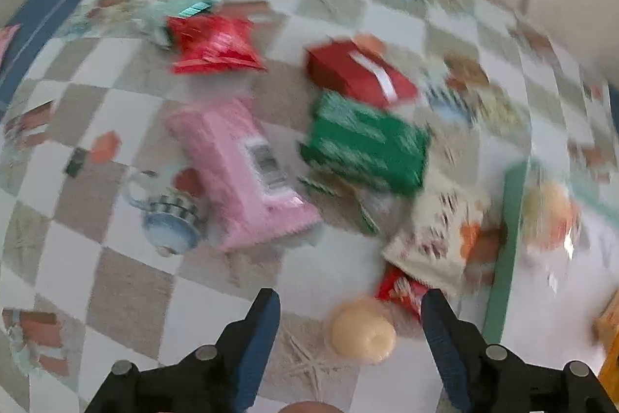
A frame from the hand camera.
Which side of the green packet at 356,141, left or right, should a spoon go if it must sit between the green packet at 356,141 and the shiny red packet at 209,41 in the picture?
Left
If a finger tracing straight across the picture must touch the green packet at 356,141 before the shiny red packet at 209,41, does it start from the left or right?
Right
